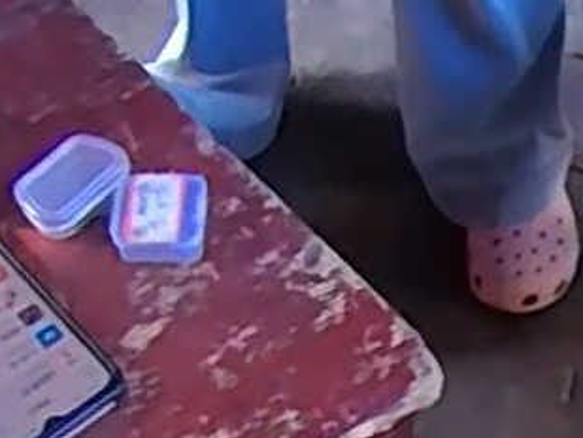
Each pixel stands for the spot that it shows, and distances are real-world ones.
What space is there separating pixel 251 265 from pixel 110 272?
70 mm

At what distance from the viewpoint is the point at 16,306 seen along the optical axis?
0.561 m

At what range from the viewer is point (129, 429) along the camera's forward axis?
0.531 metres

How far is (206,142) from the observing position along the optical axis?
654mm

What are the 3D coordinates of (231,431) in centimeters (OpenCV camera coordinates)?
(-2.7, 9.5, 52.6)

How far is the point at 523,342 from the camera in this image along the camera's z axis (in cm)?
114.0

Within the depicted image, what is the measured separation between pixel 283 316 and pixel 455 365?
1.918 ft

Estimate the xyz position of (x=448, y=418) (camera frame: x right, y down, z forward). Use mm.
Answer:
(140, 178, 1060)

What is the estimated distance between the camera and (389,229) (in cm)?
127.0

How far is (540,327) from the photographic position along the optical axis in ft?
3.770

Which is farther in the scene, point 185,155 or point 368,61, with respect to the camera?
point 368,61

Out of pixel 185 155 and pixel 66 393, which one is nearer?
pixel 66 393

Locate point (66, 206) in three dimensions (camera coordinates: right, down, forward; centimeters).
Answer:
(-11.5, -0.6, 60.8)

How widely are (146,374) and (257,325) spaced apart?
0.058m

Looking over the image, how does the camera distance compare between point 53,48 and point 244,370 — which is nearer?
point 244,370

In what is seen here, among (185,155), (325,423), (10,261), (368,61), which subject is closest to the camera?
(325,423)

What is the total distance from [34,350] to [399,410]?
0.170 m

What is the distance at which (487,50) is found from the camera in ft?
3.646

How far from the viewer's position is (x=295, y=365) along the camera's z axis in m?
0.550

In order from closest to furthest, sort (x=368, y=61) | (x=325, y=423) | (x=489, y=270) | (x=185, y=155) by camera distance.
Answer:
(x=325, y=423) → (x=185, y=155) → (x=489, y=270) → (x=368, y=61)

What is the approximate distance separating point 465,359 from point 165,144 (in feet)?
1.836

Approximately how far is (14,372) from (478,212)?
0.741m

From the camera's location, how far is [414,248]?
123.3cm
